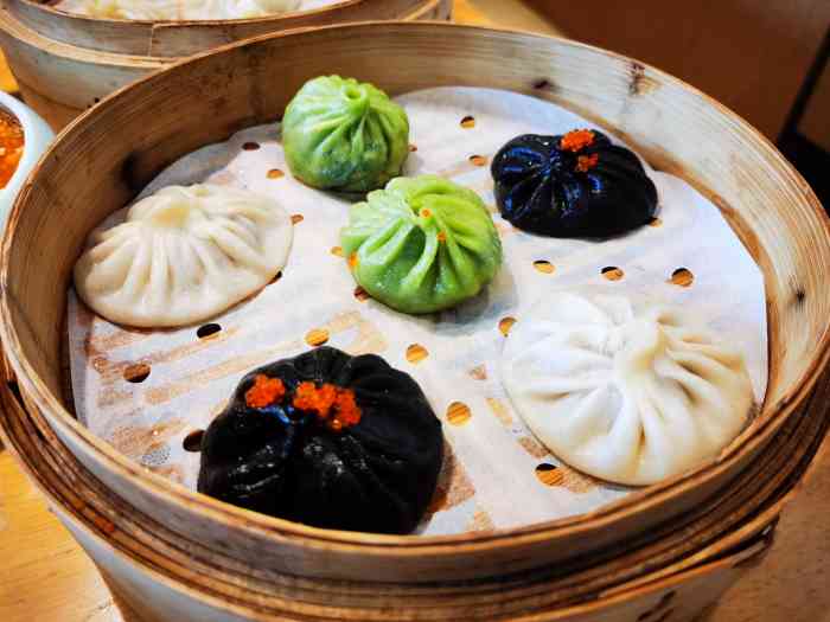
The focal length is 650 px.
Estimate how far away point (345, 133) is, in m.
0.213
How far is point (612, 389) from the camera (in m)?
0.145
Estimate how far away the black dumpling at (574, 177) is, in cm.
21.3
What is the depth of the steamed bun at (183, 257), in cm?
19.2
